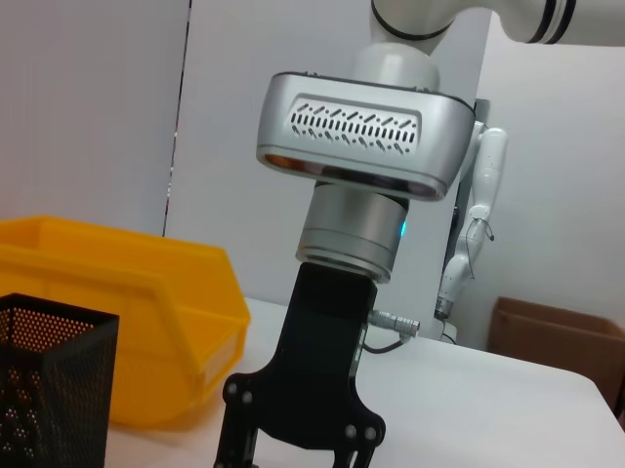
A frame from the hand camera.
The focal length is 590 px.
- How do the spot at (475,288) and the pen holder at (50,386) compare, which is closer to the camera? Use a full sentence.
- Of the spot at (475,288) and the pen holder at (50,386), nearest the camera position is the pen holder at (50,386).
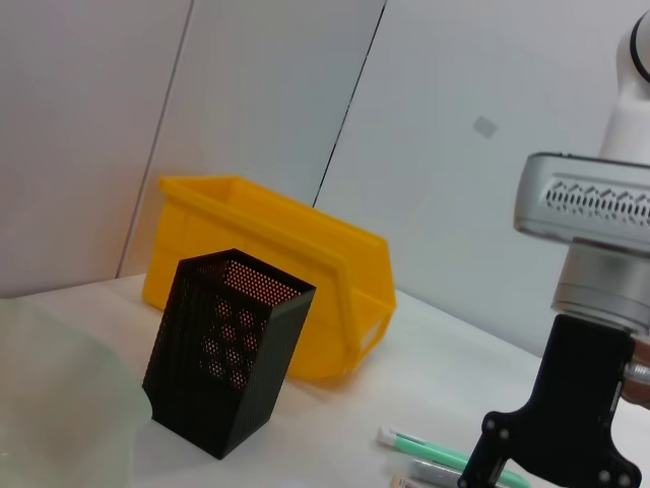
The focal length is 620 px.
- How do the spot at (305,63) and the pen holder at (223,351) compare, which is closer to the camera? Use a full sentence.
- Of the spot at (305,63) and the pen holder at (223,351), nearest the camera position is the pen holder at (223,351).
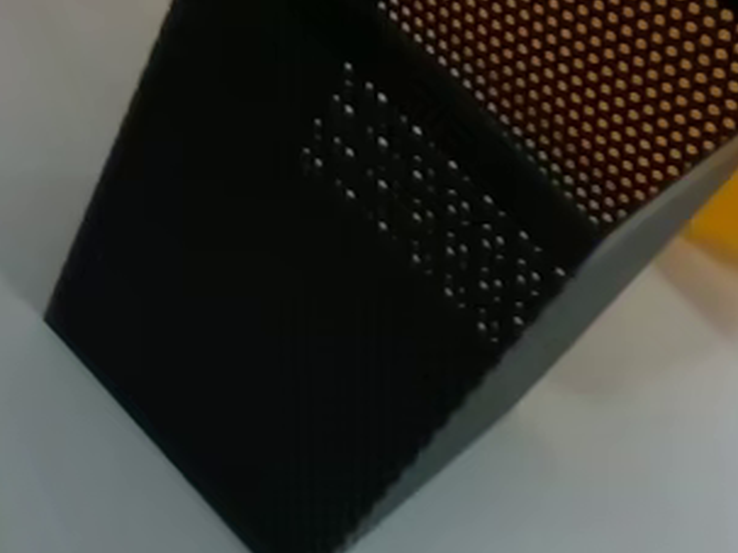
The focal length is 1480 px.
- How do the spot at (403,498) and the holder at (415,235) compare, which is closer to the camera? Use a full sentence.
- Of the spot at (403,498) and the holder at (415,235), nearest the camera position is the holder at (415,235).
